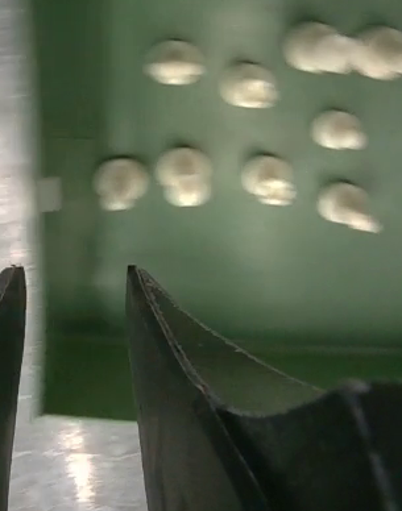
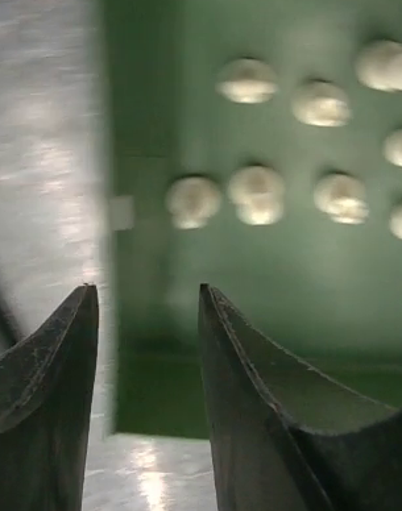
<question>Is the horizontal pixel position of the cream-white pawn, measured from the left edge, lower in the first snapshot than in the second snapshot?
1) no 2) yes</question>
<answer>2)</answer>
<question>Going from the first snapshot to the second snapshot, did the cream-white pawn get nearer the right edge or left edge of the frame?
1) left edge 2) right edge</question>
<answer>2)</answer>
